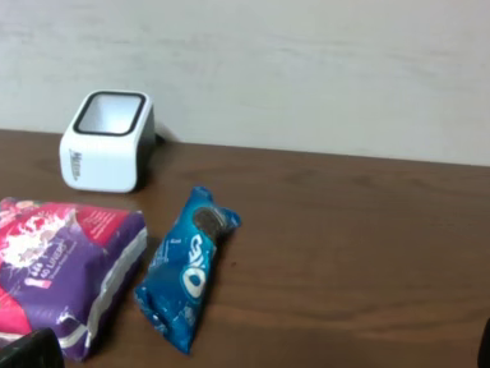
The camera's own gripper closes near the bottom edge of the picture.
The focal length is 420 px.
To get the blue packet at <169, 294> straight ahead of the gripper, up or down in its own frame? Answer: Down.
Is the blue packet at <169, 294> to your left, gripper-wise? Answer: Yes.
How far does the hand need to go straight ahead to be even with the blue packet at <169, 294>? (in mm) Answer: 173 mm.
